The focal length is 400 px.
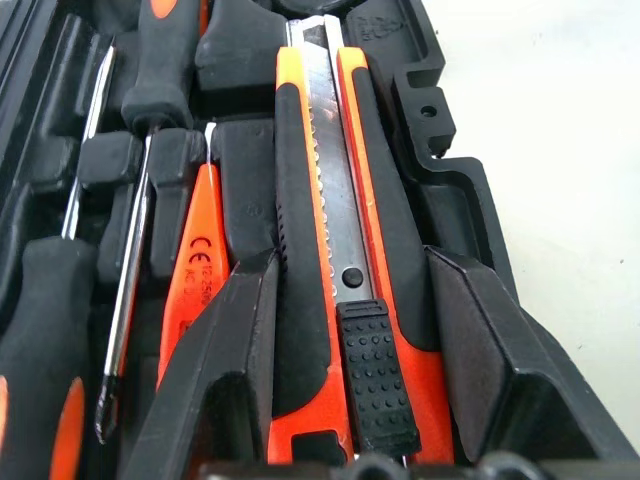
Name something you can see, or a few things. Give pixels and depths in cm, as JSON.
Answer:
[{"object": "small orange screwdriver", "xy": [195, 271], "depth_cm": 9.9}, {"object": "knife", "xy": [320, 200], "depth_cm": 10.8}]

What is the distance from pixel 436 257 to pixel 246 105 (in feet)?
0.27

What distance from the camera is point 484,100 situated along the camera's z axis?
0.13 m

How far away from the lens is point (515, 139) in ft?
0.41

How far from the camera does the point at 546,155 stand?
0.403 feet

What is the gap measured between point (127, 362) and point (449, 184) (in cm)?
9.5

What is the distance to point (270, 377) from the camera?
83 millimetres

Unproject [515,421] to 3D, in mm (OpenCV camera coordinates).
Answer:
(32, 30, 65)

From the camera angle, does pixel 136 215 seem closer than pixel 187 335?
No

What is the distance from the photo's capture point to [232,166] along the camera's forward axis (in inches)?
4.42

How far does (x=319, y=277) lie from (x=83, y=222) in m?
0.07

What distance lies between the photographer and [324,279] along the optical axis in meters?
0.10

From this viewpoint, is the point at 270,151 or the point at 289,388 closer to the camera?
the point at 289,388

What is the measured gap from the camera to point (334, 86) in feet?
0.41

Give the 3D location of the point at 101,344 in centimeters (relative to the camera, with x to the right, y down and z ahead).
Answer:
(-5.6, 2.6, 10.0)

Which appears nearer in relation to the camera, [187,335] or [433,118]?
[187,335]

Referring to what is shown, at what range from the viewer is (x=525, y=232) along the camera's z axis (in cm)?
11.1
